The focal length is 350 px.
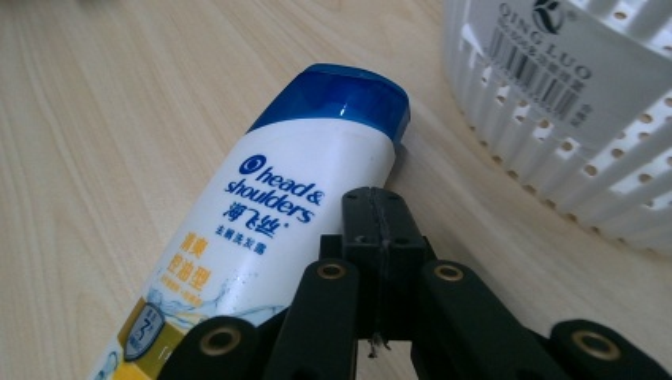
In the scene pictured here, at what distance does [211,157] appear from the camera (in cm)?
15.5

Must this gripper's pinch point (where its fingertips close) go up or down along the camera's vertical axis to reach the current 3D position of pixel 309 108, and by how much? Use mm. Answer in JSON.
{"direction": "up", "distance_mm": 36}

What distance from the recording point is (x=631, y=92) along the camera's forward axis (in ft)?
0.215

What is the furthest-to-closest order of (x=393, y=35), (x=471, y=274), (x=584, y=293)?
(x=393, y=35) > (x=584, y=293) > (x=471, y=274)

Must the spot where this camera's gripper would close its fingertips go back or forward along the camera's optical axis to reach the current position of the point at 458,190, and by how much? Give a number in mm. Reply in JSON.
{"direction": "forward", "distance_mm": 19}

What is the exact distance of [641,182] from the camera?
82mm

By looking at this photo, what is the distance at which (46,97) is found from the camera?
0.188 metres

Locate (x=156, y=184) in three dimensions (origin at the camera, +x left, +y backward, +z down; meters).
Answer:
(0.081, -0.155, -0.002)

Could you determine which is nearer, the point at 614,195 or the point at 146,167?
the point at 614,195

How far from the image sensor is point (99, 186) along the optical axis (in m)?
0.160

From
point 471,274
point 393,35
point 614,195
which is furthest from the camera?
point 393,35

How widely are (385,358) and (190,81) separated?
0.156 metres

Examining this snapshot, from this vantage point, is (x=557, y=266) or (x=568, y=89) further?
(x=557, y=266)

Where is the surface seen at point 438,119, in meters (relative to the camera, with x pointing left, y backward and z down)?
(-0.043, -0.144, -0.029)

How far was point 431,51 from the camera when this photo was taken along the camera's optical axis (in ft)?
0.517

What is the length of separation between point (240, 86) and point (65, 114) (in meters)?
0.097

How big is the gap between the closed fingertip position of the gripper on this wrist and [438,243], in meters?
0.034

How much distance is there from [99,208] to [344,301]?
0.143m

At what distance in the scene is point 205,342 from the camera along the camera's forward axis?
0.181ft

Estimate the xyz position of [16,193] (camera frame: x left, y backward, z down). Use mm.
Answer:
(154, -166, 2)

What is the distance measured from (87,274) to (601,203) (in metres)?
0.188

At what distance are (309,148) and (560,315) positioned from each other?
0.323 ft

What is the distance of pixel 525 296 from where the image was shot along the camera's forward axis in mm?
114

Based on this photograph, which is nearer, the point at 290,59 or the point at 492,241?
the point at 492,241

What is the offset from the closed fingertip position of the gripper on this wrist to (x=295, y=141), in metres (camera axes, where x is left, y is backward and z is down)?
(0.023, -0.007, -0.023)

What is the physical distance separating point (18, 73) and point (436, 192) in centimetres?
24.2

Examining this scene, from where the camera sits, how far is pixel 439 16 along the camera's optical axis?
16.5 centimetres
